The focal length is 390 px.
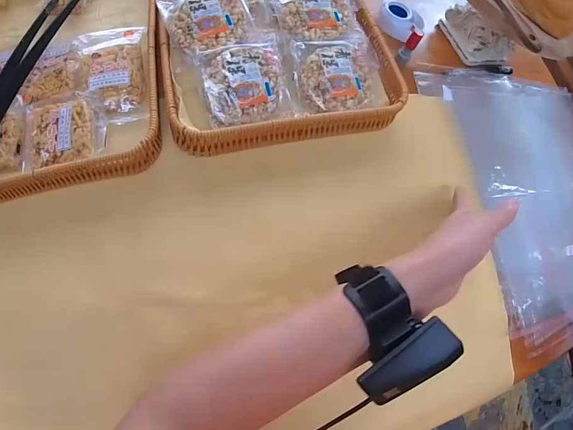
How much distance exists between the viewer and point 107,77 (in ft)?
1.128

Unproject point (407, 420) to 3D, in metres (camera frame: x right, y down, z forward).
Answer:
(0.116, 0.205, 0.329)

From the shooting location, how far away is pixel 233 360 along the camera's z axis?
22.5cm

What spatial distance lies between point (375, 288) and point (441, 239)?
0.209 feet

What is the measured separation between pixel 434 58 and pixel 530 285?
1.112 feet

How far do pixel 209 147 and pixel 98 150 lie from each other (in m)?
0.107

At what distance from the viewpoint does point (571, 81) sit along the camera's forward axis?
3.937 feet

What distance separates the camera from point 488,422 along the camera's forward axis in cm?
102.9

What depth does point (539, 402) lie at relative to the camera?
3.599 ft

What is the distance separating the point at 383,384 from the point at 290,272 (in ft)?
0.468

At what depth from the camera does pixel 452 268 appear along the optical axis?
0.259 m

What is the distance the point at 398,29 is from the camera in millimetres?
455

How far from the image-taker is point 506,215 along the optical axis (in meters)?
0.277

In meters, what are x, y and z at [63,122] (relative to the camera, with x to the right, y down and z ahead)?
(-0.211, -0.085, 0.311)

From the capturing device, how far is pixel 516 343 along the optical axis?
0.348 m

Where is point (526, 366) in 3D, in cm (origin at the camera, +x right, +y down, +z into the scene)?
(26.6, 17.3, 34.7)
